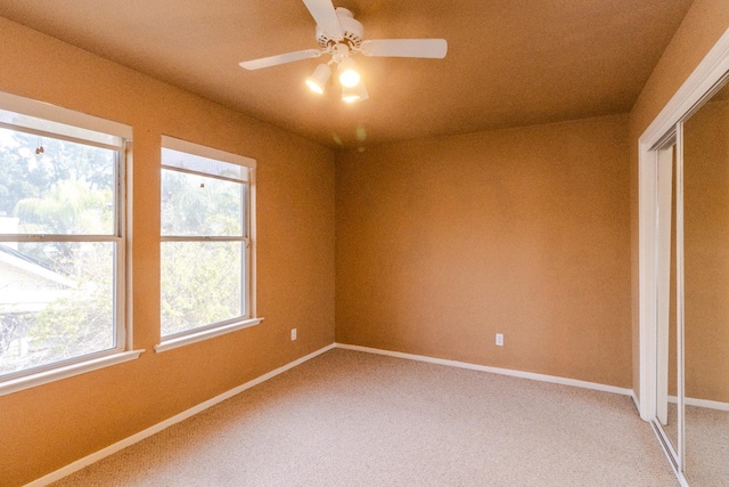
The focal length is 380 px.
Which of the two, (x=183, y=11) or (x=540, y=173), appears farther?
(x=540, y=173)

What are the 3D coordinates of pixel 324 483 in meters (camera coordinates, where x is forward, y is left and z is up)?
(2.15, 0.23, -1.34)

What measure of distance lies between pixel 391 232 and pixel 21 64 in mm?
3312

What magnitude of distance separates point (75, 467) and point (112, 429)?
9.7 inches

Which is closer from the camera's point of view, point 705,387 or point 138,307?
point 705,387

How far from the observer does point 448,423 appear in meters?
2.82

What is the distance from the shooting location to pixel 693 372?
6.78 ft

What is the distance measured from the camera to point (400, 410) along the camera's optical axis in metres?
3.04

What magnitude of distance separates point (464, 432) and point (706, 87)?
94.4 inches

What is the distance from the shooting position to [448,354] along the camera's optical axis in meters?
4.14

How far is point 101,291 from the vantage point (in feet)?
8.06

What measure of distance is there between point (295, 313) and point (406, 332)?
1270 mm

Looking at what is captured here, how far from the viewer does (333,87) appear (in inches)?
111

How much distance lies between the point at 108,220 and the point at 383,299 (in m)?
2.87

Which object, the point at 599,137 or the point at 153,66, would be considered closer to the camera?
the point at 153,66

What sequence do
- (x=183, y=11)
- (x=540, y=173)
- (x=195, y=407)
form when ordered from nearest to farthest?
(x=183, y=11) → (x=195, y=407) → (x=540, y=173)

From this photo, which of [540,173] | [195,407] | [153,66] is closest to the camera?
[153,66]

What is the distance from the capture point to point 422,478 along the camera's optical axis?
219cm

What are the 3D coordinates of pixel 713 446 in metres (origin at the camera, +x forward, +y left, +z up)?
(1.92, -1.75, -1.02)

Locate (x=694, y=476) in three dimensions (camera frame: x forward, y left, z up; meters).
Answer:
(2.03, -1.74, -1.23)

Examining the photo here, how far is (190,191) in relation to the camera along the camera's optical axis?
304 cm

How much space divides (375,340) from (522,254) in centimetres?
193

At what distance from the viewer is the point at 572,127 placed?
139 inches
